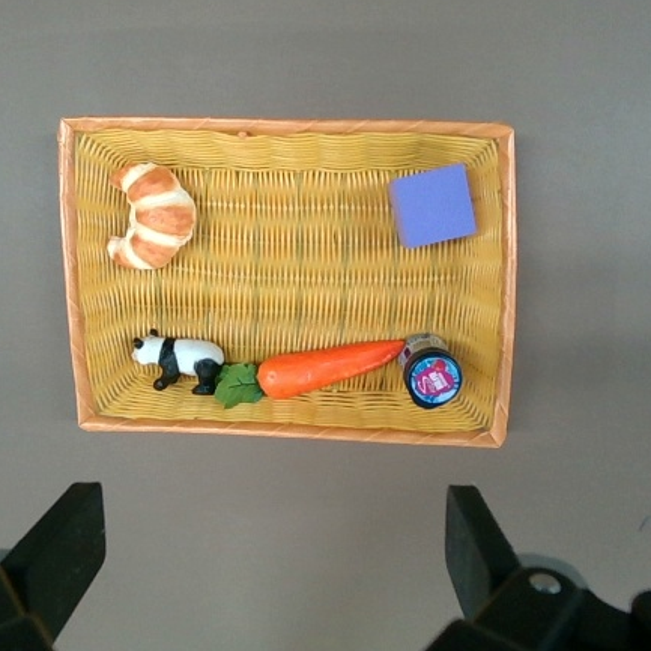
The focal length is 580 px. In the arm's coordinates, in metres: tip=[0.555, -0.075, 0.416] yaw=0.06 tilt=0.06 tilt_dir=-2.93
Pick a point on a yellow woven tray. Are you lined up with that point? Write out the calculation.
Yellow woven tray: pixel (295, 263)
Where the gripper would land: (324, 322)
Error right in the picture ≈ -0.027 m
Error up in the picture ≈ 0.058 m
Picture right, in the arm's axes = (cos(yaw), sin(yaw)) = (cos(0.06), sin(0.06)) = (0.998, 0.060)
Picture up, in the arm's axes = (-sin(yaw), cos(yaw)) = (-0.060, 0.998)
Move = error right × picture right + error up × picture up = -0.027 × (0.998, 0.060) + 0.058 × (-0.060, 0.998) = (-0.030, 0.056) m
New position = tip + move = (0.555, -0.075) + (-0.030, 0.056) = (0.525, -0.019) m
Length of the move = √((-0.030)² + 0.056²) = 0.064 m
Lined up (within 0.02 m)? 0.064 ≥ 0.02, so no
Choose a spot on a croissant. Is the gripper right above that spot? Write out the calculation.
Croissant: pixel (161, 206)
Where the gripper would land: (324, 322)
Error right in the picture ≈ -0.141 m
Error up in the picture ≈ 0.114 m
Picture right, in the arm's axes = (cos(yaw), sin(yaw)) = (cos(0.06), sin(0.06)) = (0.998, 0.060)
Picture up, in the arm's axes = (-sin(yaw), cos(yaw)) = (-0.060, 0.998)
Move = error right × picture right + error up × picture up = -0.141 × (0.998, 0.060) + 0.114 × (-0.060, 0.998) = (-0.148, 0.105) m
New position = tip + move = (0.555, -0.075) + (-0.148, 0.105) = (0.407, 0.030) m
Length of the move = √((-0.148)² + 0.105²) = 0.181 m
Lined up (within 0.02 m)? 0.181 ≥ 0.02, so no
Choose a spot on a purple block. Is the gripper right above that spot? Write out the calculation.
Purple block: pixel (432, 203)
Where the gripper would land: (324, 322)
Error right in the picture ≈ 0.097 m
Error up in the picture ≈ 0.109 m
Picture right, in the arm's axes = (cos(yaw), sin(yaw)) = (cos(0.06), sin(0.06)) = (0.998, 0.060)
Picture up, in the arm's axes = (-sin(yaw), cos(yaw)) = (-0.060, 0.998)
Move = error right × picture right + error up × picture up = 0.097 × (0.998, 0.060) + 0.109 × (-0.060, 0.998) = (0.090, 0.115) m
New position = tip + move = (0.555, -0.075) + (0.090, 0.115) = (0.645, 0.040) m
Length of the move = √(0.090² + 0.115²) = 0.146 m
Lined up (within 0.02 m)? 0.146 ≥ 0.02, so no
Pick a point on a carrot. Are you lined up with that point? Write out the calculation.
Carrot: pixel (287, 375)
Where the gripper would land: (324, 322)
Error right in the picture ≈ -0.035 m
Error up in the picture ≈ -0.046 m
Picture right, in the arm's axes = (cos(yaw), sin(yaw)) = (cos(0.06), sin(0.06)) = (0.998, 0.060)
Picture up, in the arm's axes = (-sin(yaw), cos(yaw)) = (-0.060, 0.998)
Move = error right × picture right + error up × picture up = -0.035 × (0.998, 0.060) + (-0.046) × (-0.060, 0.998) = (-0.032, -0.048) m
New position = tip + move = (0.555, -0.075) + (-0.032, -0.048) = (0.523, -0.123) m
Length of the move = √((-0.032)² + (-0.048)²) = 0.058 m
Lined up (within 0.02 m)? 0.058 ≥ 0.02, so no
